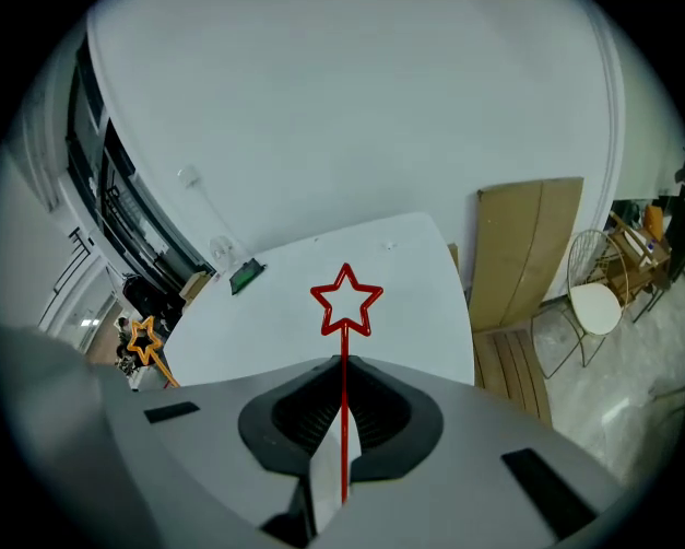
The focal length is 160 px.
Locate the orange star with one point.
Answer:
[142, 338]

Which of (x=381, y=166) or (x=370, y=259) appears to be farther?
(x=381, y=166)

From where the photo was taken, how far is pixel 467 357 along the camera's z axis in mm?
145

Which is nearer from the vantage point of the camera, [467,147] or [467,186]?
[467,147]

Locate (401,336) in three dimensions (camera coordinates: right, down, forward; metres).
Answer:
(0.076, 0.079, 0.197)

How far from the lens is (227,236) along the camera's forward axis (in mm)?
759

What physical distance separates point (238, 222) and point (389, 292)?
76.5 centimetres

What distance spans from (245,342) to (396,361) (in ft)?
1.026

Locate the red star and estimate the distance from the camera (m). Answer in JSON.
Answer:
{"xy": [345, 301], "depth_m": 0.281}

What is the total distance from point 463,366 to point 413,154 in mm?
552

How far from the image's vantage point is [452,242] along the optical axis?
0.602 meters

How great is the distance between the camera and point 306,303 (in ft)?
1.060

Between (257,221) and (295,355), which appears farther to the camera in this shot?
(257,221)

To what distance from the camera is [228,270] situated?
654mm

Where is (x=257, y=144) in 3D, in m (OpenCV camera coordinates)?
(-0.296, -0.450, 0.450)

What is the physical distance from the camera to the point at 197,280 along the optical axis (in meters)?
0.866

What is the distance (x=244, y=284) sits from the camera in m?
0.517

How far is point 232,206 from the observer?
2.077ft

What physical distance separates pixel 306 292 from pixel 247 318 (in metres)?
0.180
